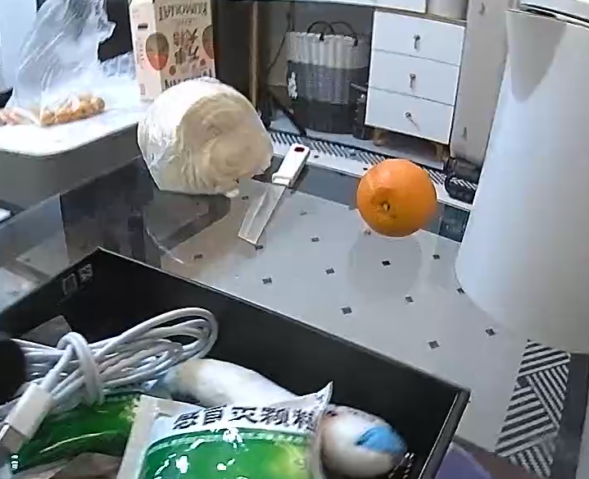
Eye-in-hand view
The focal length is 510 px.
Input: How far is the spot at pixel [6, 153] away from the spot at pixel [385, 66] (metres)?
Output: about 1.395 metres
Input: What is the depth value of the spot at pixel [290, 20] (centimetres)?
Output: about 236.0 centimetres
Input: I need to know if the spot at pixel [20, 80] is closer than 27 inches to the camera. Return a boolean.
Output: false
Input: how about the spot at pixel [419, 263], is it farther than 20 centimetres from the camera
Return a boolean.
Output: true
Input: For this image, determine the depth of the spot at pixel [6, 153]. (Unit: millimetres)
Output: about 926 millimetres
